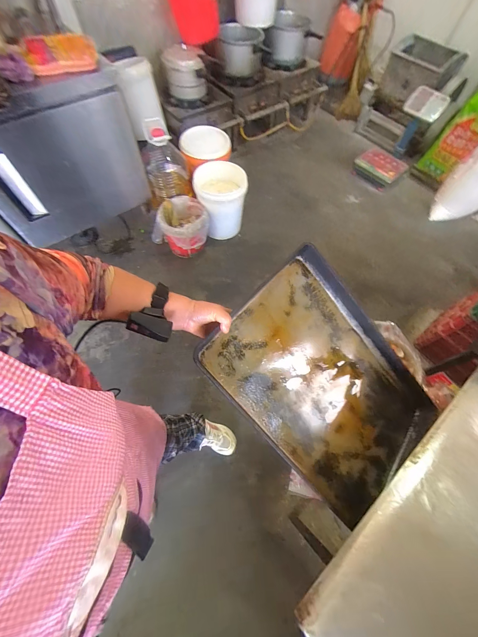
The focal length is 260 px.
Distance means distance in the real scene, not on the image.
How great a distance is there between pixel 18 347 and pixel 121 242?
5.560ft

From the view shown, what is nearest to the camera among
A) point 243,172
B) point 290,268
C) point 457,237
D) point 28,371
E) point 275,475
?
point 28,371

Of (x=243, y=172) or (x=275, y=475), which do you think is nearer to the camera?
(x=275, y=475)

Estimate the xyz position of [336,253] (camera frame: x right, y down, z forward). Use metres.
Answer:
(0.671, -0.448, 1.765)

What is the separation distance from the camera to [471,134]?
1695mm

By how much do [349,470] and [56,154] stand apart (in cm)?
168.3

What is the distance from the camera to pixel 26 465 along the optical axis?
0.191 meters

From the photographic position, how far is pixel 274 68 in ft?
6.315

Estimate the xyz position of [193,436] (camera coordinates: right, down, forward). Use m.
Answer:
(-0.166, 0.429, 0.933)

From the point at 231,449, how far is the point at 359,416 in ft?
2.082

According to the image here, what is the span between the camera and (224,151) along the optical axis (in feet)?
5.691

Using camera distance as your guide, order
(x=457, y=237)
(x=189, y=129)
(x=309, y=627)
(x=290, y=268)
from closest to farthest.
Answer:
(x=309, y=627)
(x=290, y=268)
(x=189, y=129)
(x=457, y=237)

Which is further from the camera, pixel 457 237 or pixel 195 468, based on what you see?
pixel 457 237

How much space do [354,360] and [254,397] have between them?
0.312 metres

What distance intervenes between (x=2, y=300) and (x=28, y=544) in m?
0.181

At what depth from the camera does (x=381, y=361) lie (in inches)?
27.42

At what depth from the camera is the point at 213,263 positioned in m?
1.598

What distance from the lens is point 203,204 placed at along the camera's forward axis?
1532mm

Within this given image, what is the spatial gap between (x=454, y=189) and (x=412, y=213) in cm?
26.4

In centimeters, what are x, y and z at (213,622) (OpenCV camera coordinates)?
(-9.2, 109.2, 92.3)

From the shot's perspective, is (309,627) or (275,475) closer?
(309,627)

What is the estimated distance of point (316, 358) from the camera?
0.618m

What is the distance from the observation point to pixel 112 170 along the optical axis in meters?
1.379
